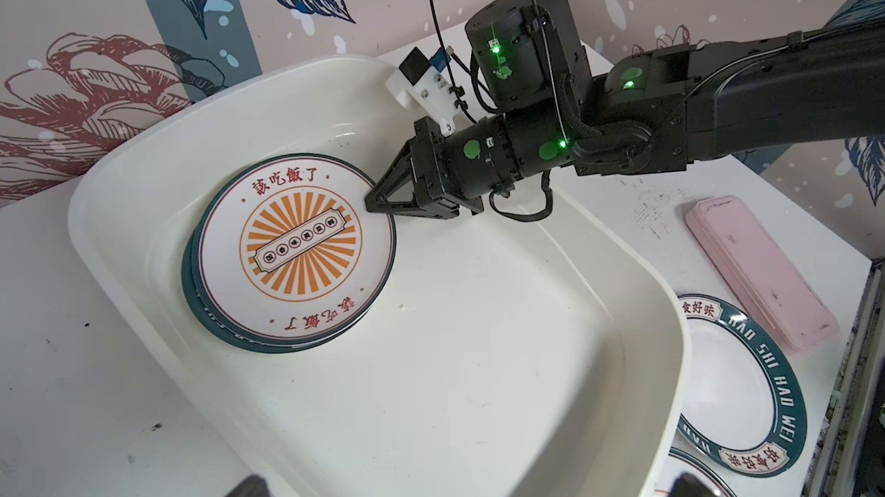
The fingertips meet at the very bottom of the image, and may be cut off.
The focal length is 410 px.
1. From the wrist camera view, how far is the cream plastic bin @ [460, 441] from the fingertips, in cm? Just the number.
28
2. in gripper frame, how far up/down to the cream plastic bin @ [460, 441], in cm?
down 20
